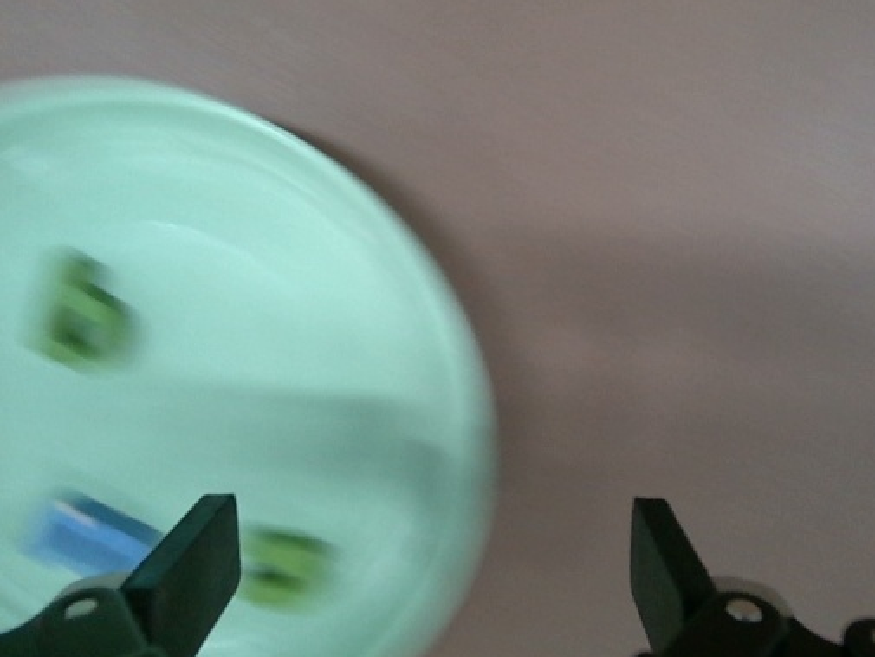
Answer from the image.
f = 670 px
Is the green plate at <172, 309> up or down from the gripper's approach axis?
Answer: The gripper should go up.
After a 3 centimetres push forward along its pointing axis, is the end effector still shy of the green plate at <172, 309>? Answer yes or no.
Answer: yes
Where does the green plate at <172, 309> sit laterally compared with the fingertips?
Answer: I'd say 3.3 inches to the left.
